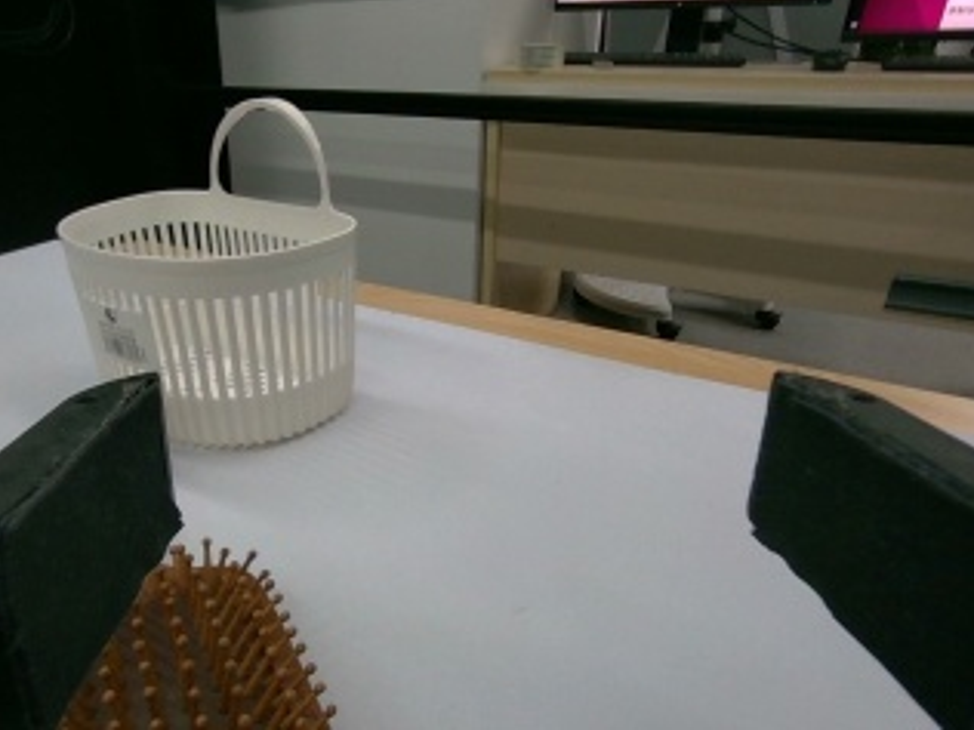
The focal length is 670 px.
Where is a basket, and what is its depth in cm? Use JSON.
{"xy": [211, 272], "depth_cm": 28.5}
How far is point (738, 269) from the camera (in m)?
1.339
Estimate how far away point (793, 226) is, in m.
1.255
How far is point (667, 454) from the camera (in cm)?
32.6
